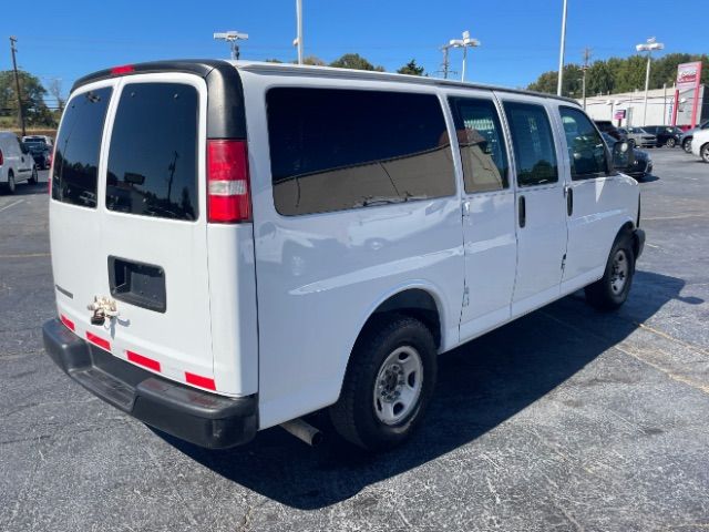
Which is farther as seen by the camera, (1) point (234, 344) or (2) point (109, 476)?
(2) point (109, 476)

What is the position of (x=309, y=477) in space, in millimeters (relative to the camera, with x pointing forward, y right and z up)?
(3258, -246, -1158)

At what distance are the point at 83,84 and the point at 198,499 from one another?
240 centimetres

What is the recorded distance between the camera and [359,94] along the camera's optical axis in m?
3.14

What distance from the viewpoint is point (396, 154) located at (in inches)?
129

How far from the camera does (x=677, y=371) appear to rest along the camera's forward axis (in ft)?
15.2

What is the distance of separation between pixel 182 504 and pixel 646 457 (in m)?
2.58

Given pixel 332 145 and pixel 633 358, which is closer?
pixel 332 145

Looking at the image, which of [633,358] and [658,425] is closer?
[658,425]

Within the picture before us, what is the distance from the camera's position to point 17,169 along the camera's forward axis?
19.4 metres

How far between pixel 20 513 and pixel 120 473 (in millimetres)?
499

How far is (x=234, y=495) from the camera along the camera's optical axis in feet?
10.1

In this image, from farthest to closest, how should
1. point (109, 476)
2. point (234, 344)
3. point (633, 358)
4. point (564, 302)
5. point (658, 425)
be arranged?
1. point (564, 302)
2. point (633, 358)
3. point (658, 425)
4. point (109, 476)
5. point (234, 344)

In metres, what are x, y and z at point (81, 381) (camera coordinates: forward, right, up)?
(3.27, -1.50, -0.64)

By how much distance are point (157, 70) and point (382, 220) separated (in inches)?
51.8

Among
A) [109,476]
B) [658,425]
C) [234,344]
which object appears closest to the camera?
[234,344]

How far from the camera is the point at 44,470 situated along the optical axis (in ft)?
10.8

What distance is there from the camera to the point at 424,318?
3.65 meters

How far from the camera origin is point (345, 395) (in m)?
3.16

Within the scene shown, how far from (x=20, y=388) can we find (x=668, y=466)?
4.30 meters

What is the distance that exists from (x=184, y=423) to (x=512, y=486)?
1729mm

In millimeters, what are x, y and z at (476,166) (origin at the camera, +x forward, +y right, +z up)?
(3812, 786, 637)

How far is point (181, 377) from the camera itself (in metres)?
2.79
